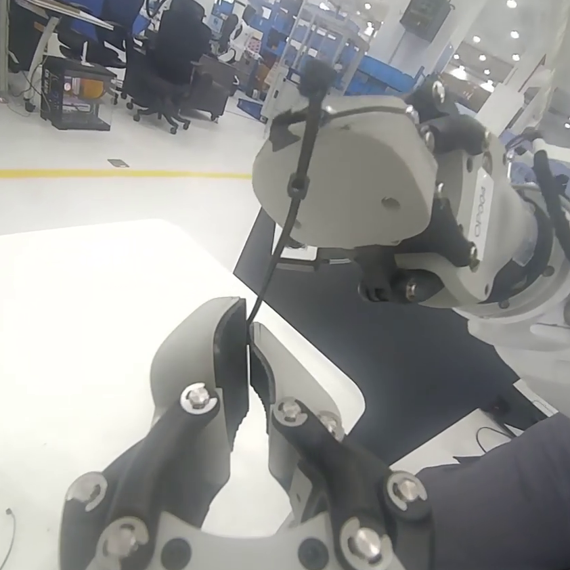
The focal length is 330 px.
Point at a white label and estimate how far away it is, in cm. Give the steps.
Position in the image: (481, 210)
Endpoints: (475, 245), (487, 173)
Span in the image = √((487 − 475)² + (245 − 173)²) = 73 px
Physical span ≈ 3.1 cm
Depth = focal length × physical span ÷ span in the image = 330 × 3.1 ÷ 73 = 14.0 cm
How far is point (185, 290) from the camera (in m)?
0.595
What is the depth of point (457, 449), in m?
1.613
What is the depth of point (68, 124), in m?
2.434
